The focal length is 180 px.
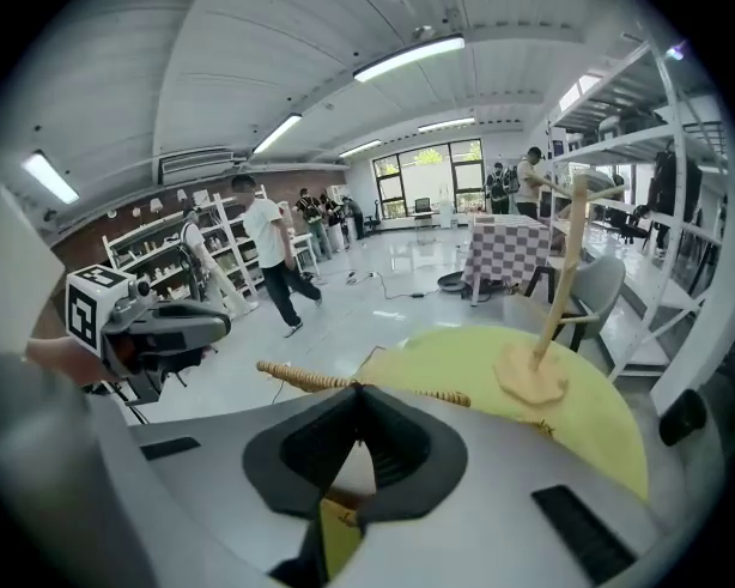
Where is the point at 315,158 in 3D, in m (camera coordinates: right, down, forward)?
(-1.356, -3.568, 3.998)

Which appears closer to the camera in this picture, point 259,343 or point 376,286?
point 259,343

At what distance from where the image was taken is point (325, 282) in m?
2.983

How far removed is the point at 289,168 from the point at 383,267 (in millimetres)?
3487

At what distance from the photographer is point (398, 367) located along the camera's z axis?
0.360 metres

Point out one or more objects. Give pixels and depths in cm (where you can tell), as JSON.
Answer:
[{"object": "person", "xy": [269, 262], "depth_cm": 150.3}, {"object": "wooden stand", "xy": [542, 351]}]

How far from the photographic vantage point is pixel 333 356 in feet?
4.758

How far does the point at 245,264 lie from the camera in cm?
298.2

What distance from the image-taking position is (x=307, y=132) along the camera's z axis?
284.0 cm

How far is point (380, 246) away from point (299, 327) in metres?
3.099

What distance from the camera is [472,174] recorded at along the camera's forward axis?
13.620 ft

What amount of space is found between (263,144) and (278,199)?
1.773 m

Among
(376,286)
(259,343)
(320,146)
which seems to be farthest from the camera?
(320,146)

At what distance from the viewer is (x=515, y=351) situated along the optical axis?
12.24 inches

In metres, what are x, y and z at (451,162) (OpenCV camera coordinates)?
(2.413, -3.745, 4.210)

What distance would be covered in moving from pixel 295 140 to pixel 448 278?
4150mm

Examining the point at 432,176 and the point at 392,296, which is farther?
the point at 432,176

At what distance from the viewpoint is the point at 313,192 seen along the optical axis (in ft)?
15.207
